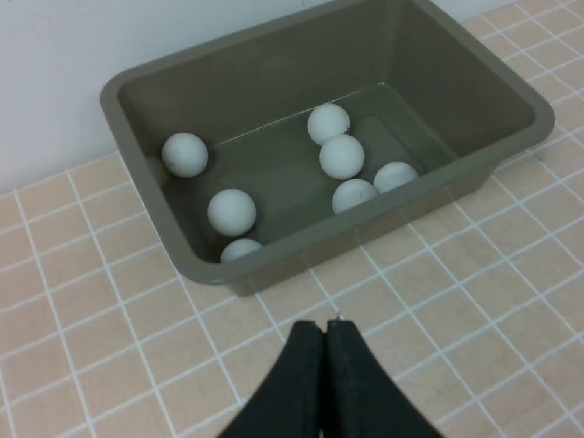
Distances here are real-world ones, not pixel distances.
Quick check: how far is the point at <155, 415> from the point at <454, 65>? about 376mm
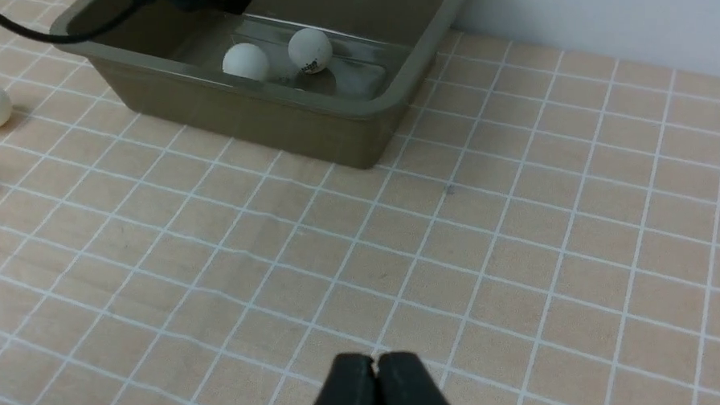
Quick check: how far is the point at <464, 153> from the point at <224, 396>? about 272mm
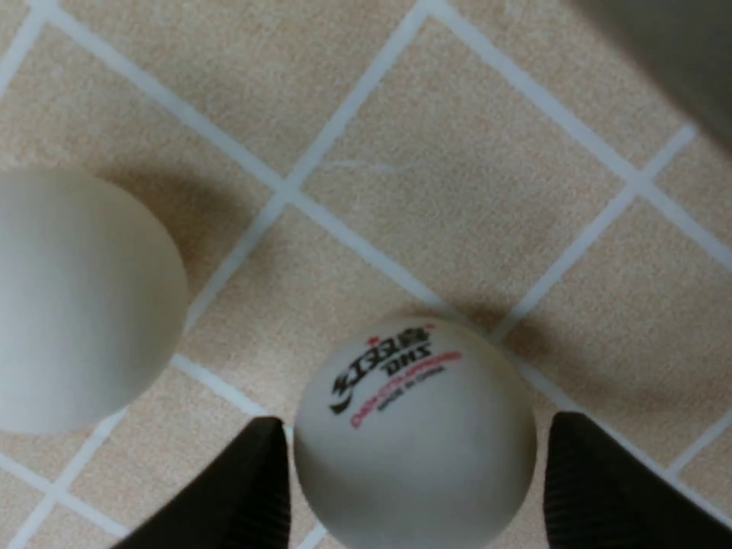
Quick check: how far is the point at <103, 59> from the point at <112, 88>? about 5mm
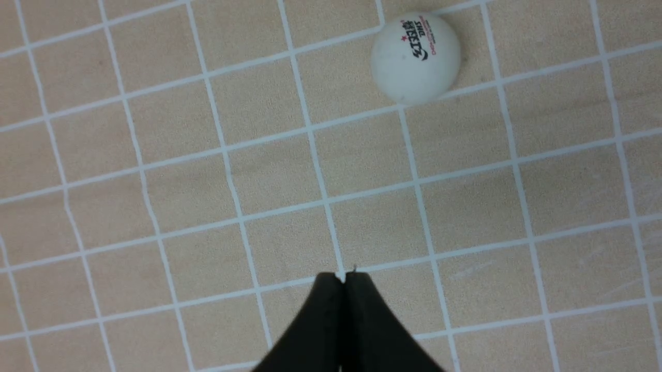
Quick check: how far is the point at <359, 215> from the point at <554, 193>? about 95mm
